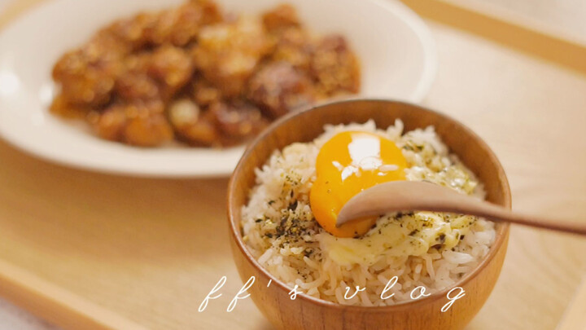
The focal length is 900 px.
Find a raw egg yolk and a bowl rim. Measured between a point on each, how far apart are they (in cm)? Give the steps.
Raw egg yolk: pixel (352, 177), depth ≈ 35.6 cm
Bowl rim: pixel (397, 306), depth ≈ 32.4 cm
Difference across the image ≈ 4.8 cm
Depth difference = 35.6 − 32.4 = 3.2 cm
Straight-line distance = √(difference across the image² + depth difference²) = √(4.8² + 3.2²) = 5.8 cm
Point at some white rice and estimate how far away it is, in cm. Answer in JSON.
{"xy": [359, 270], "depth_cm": 34.3}
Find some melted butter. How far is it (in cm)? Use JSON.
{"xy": [398, 238], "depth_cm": 34.3}
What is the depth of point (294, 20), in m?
0.554
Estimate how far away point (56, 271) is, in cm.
43.0
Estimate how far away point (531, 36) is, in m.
0.544
